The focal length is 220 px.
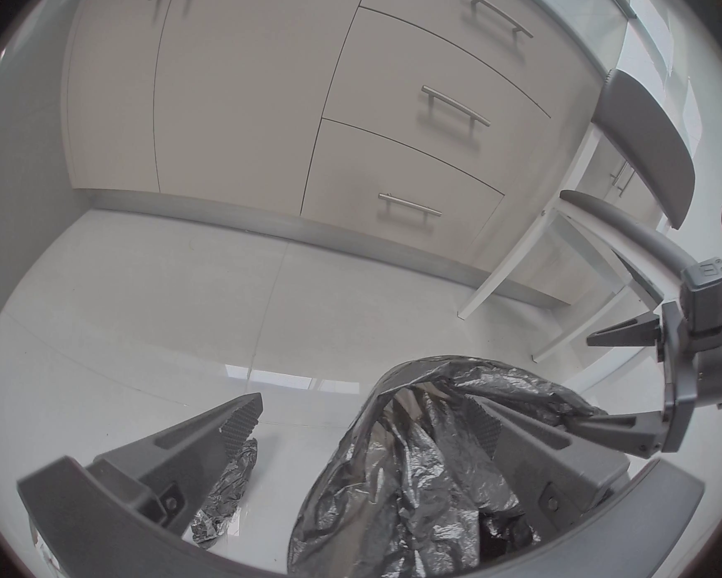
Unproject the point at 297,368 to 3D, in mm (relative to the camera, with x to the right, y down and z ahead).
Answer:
(-111, 139, 352)

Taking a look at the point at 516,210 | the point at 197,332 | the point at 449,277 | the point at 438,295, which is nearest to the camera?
the point at 197,332

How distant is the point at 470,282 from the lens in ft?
2.40

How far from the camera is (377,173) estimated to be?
416 mm

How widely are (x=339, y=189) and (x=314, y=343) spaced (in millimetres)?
325

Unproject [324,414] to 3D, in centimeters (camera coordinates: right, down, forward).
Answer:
(-5.9, 20.1, 31.2)

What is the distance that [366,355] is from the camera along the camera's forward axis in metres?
0.42

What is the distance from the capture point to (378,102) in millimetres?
316

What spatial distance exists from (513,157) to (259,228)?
0.66 metres

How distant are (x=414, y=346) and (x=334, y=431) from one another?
258mm

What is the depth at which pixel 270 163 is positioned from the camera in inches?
15.13

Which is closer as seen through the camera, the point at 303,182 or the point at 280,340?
the point at 280,340

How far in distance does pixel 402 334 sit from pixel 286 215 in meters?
0.41

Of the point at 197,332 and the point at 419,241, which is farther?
the point at 419,241

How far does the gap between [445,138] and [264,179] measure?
385 mm

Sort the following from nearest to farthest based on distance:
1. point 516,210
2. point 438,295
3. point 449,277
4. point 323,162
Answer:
point 323,162
point 516,210
point 438,295
point 449,277

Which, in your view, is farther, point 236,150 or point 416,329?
point 416,329

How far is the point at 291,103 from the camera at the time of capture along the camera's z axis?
306mm

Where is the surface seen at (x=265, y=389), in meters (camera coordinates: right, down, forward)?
(-0.154, 0.161, 0.308)

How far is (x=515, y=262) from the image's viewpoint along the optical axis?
443 mm

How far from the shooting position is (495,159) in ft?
1.27

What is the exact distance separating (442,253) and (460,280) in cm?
20.6

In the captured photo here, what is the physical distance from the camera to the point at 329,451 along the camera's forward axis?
0.894 feet
